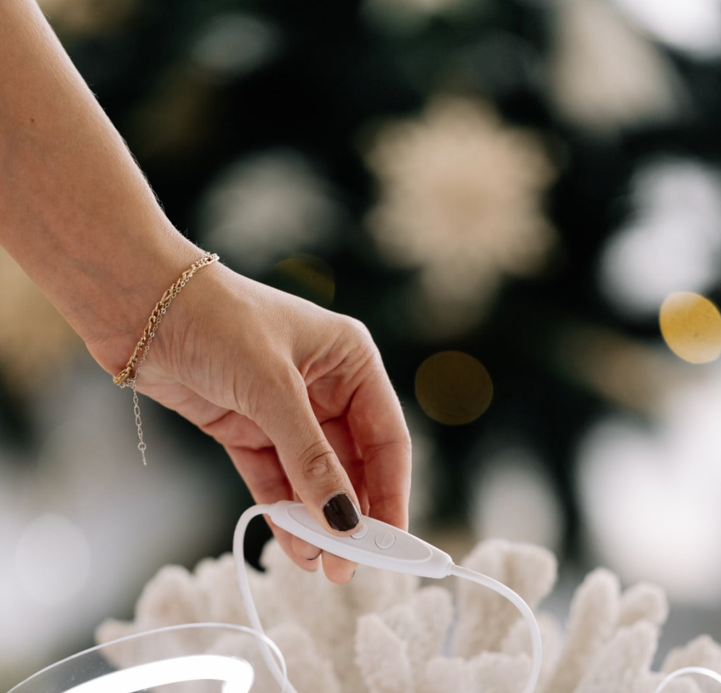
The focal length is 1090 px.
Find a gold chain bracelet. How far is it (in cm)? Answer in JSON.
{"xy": [150, 335], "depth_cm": 45.6}
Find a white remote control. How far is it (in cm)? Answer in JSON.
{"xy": [365, 542], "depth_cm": 43.4}
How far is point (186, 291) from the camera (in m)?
0.447
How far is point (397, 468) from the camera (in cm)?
50.0
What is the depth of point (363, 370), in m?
0.503
